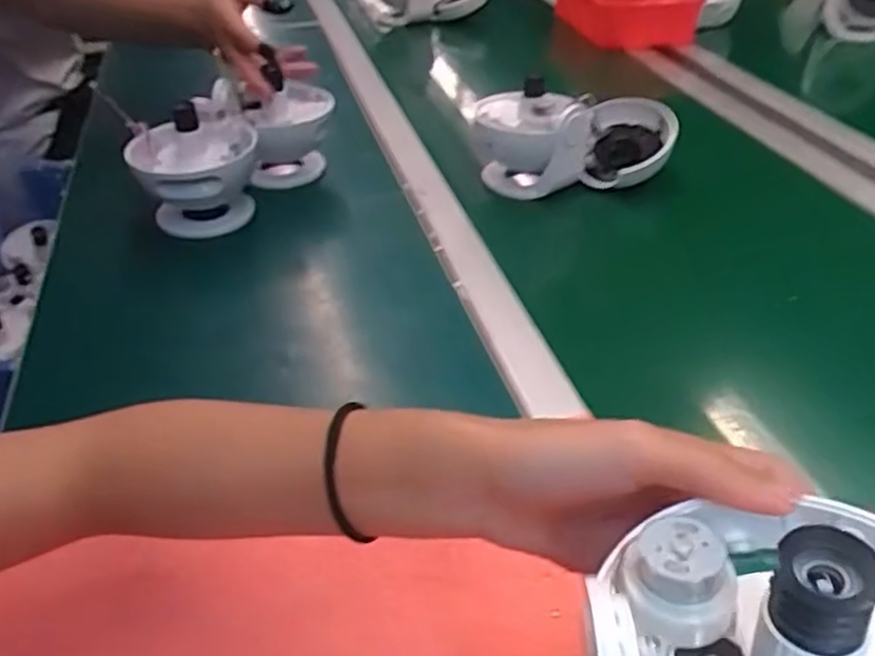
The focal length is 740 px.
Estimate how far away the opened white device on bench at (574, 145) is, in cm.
80.2
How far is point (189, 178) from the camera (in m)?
0.67
